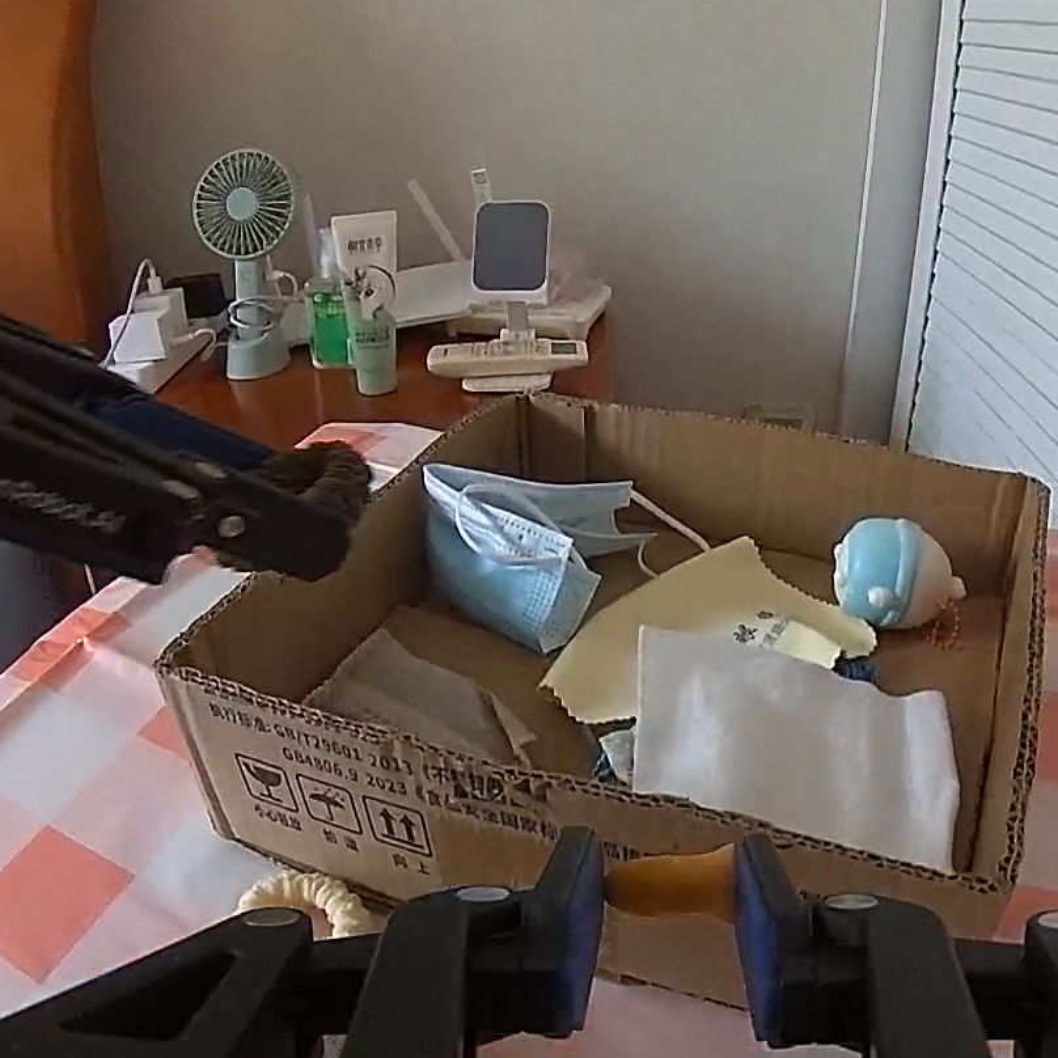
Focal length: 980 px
**To centre the blue plush toy by extending the frame, which side should I extend, left or right?**
Right.

**Would moving the blue face mask rightward in the camera view bring it horizontally closer to the blue plush toy?**
Yes.

